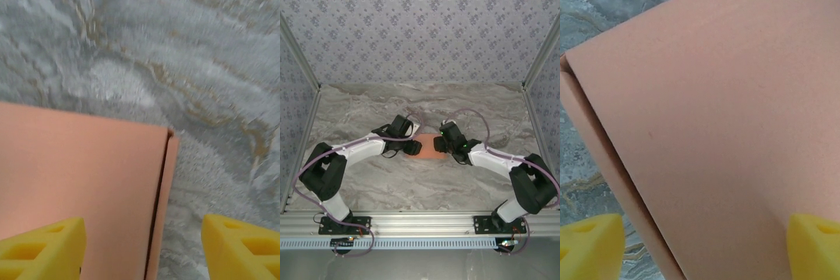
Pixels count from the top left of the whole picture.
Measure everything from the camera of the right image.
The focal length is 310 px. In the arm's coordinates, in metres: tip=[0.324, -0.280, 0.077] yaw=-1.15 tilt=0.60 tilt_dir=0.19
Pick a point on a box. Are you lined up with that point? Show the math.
Box: pixel (760, 100)
Going straight down, the gripper lands at: (701, 225)
Offset right in the picture ≈ 0.023 m
Offset up in the picture ≈ 0.043 m
Picture right, in the arm's axes = (cos(yaw), sin(yaw)) = (cos(-1.15), sin(-1.15)) = (0.408, -0.913)
Picture up, in the arm's axes = (-sin(yaw), cos(yaw)) = (0.913, 0.408)
Move = offset right * picture right + offset up * picture up = 0.023 * (0.408, -0.913) + 0.043 * (0.913, 0.408) = (0.049, -0.003) m
Goal = tip + move = (0.324, -0.280) + (0.049, -0.003) = (0.373, -0.283) m
Distance to move = sqrt(0.049^2 + (-0.003)^2) = 0.049 m
Lined up (within 0.02 m)? 0.049 >= 0.02, so no
